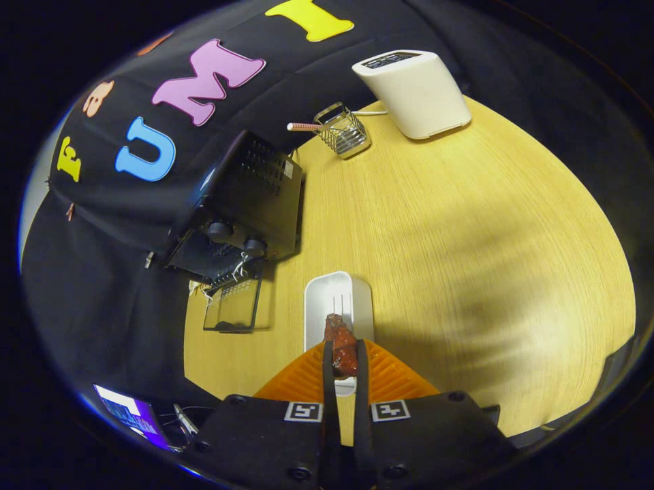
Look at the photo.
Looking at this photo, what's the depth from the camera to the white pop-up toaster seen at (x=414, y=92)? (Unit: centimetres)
The white pop-up toaster seen at (x=414, y=92) sits about 20.2 cm away.

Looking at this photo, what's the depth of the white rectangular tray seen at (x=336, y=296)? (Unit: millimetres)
The white rectangular tray seen at (x=336, y=296) sits about 272 mm away.

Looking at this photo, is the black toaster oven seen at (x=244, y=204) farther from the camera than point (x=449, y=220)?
yes

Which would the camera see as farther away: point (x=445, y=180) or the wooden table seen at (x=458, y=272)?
I think point (x=445, y=180).

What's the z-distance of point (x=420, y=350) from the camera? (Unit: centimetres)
I'd say 18.9 cm.

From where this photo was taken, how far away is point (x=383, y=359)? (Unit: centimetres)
The depth is 10.6 cm.

